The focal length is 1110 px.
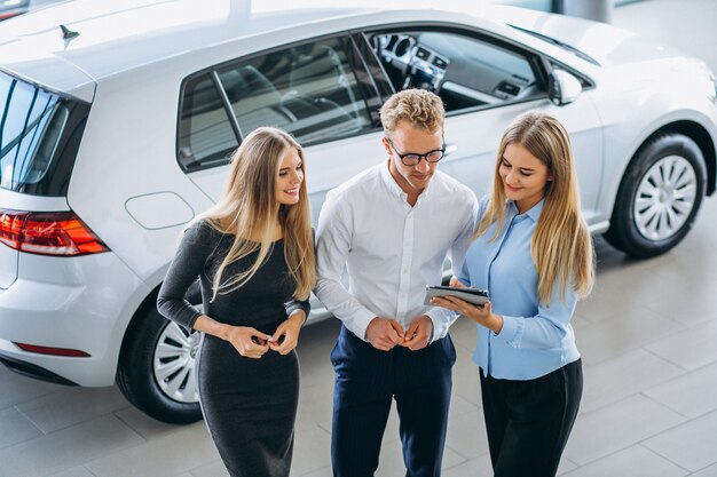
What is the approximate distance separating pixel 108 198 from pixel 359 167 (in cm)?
119

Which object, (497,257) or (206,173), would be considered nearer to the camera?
(497,257)

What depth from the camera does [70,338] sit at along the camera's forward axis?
15.0ft

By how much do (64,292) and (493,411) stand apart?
6.11 ft

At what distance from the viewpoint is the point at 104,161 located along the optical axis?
4.53m

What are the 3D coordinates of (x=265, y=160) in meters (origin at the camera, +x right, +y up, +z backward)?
(-0.28, 0.24, -3.37)

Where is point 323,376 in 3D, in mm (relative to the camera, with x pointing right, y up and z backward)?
(-167, -663, -5328)

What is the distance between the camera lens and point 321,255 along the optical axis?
3607 millimetres

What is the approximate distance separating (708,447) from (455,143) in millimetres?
1809

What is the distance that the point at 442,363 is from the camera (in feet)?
12.1

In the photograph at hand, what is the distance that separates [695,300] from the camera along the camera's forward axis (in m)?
6.00

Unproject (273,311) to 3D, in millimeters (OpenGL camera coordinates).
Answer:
(-269, -231, -3516)

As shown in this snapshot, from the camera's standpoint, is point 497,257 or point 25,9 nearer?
point 497,257

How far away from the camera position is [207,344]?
349 centimetres

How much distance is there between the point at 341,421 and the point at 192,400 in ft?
4.70

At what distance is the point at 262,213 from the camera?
133 inches

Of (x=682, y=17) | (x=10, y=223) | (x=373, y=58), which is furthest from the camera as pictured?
(x=682, y=17)

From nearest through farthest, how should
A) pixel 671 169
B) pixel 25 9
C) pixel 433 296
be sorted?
pixel 433 296
pixel 671 169
pixel 25 9

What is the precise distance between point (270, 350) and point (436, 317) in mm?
546

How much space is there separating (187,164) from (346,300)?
1470 millimetres

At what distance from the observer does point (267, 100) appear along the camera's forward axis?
16.8 feet

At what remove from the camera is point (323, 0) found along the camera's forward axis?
213 inches
